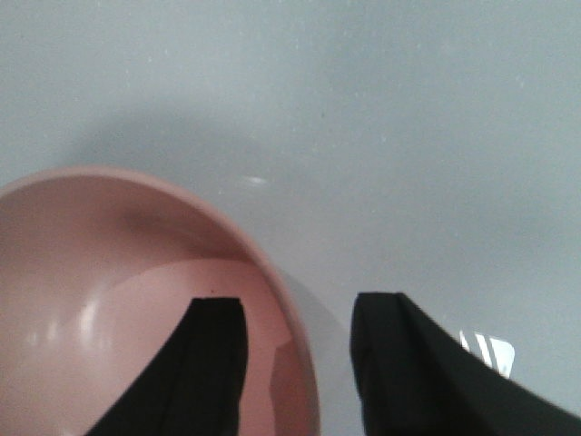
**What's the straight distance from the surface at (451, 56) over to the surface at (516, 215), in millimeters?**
62 mm

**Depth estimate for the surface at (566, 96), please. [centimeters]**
16 cm

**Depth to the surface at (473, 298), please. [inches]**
7 in

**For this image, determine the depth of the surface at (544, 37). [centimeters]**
16 cm

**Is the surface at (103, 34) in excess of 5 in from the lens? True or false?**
true

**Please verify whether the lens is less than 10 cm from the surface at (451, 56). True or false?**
false

